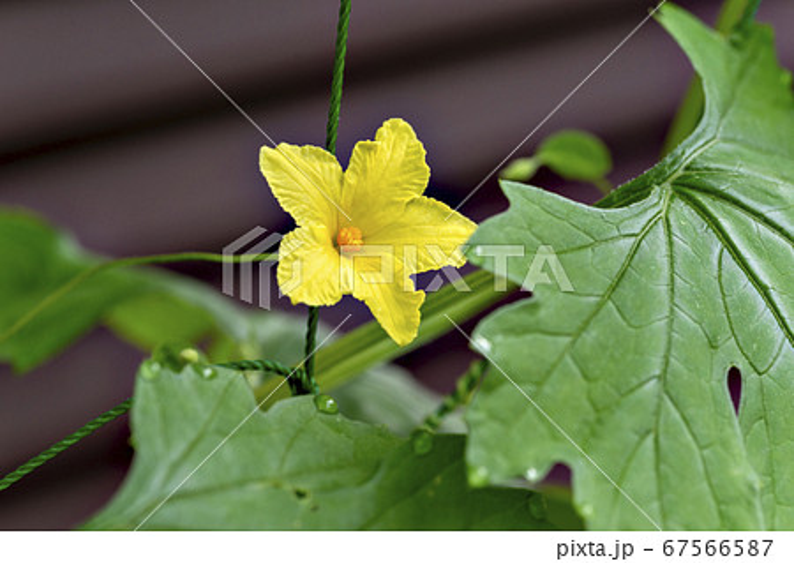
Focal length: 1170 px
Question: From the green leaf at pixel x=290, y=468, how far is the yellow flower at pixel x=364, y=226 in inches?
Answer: 1.9 in.

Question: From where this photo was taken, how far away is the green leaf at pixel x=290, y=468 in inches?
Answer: 7.4 in.

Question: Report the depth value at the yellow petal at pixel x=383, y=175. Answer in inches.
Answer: 8.1 in.

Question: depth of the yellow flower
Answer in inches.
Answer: 8.3 in.

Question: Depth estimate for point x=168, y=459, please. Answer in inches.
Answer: 7.3 in.

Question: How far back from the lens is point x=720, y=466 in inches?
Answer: 7.5 in.

